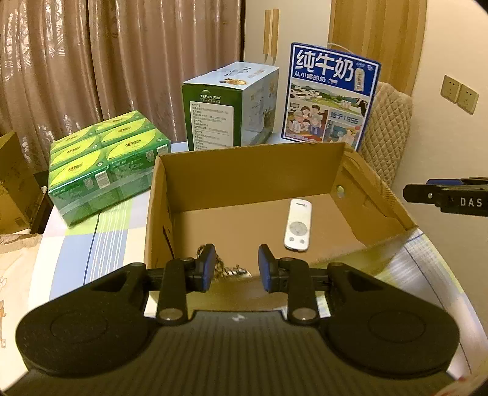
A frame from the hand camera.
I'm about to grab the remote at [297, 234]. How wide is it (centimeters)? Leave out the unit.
4.2
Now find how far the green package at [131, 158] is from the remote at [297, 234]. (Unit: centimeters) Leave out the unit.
32.8
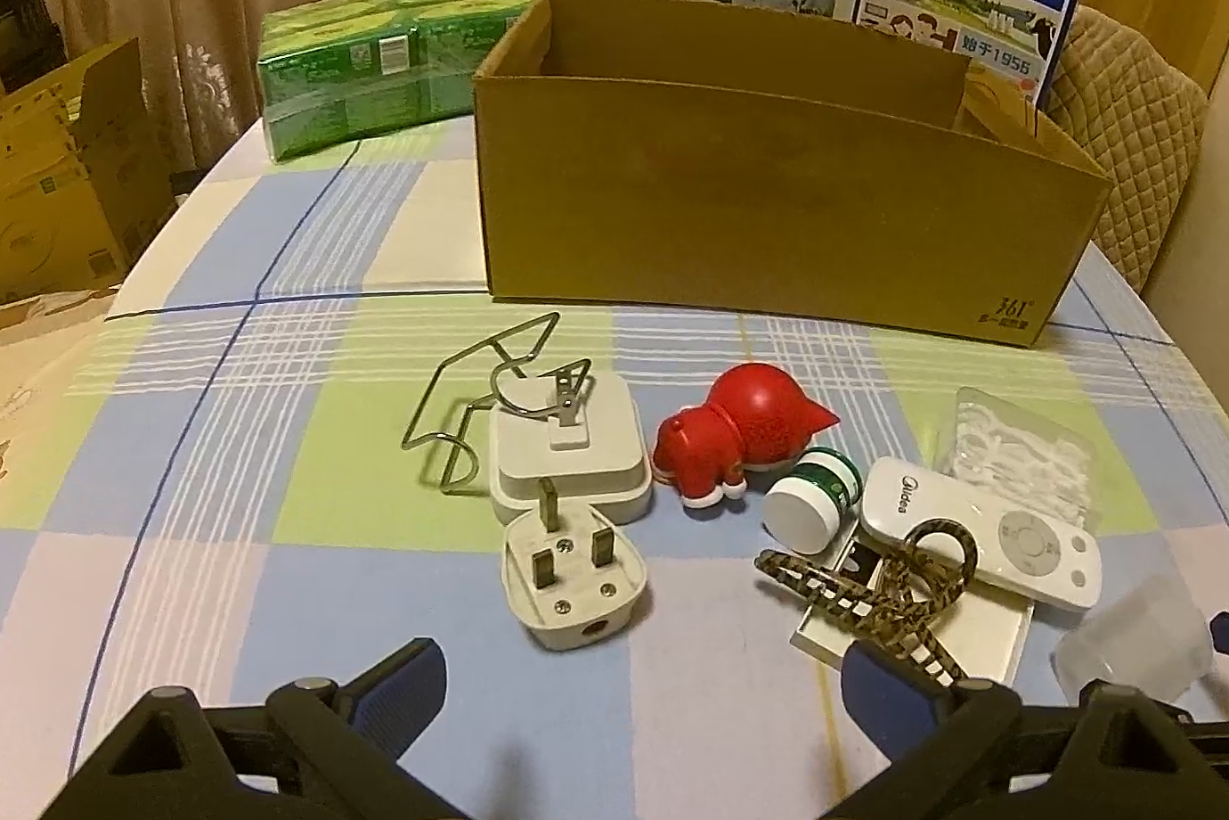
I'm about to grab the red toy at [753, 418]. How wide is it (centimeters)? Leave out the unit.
3.5
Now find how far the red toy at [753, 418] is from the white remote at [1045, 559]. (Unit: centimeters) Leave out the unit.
13.8
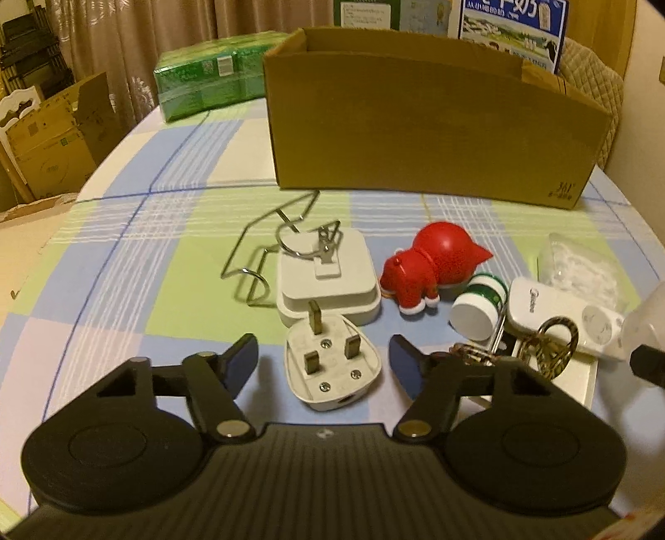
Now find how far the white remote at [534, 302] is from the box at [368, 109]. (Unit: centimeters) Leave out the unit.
18.6
